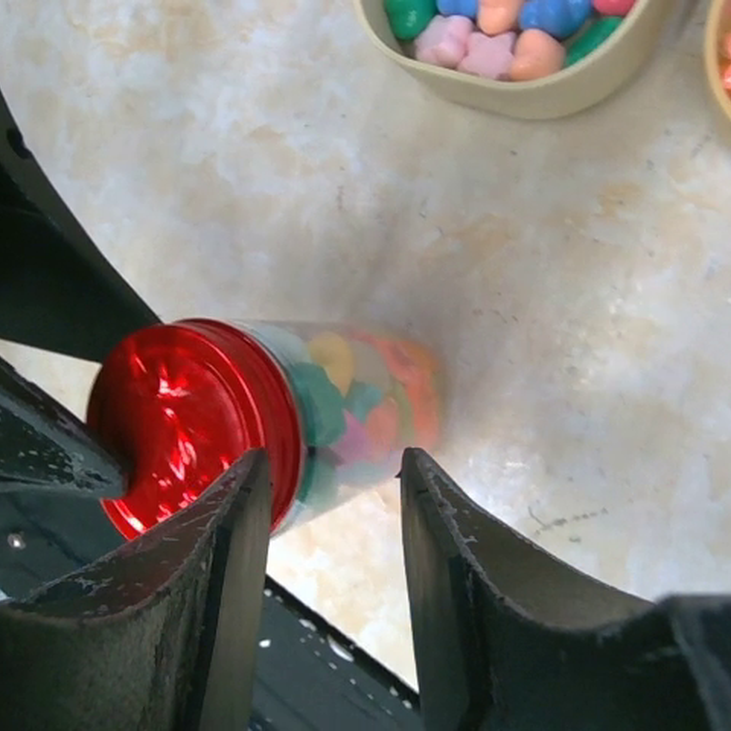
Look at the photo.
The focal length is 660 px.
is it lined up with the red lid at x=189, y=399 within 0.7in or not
Nope

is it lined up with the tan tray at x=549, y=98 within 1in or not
Nope

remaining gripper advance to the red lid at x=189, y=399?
2cm

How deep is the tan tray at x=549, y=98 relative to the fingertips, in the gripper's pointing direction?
12cm

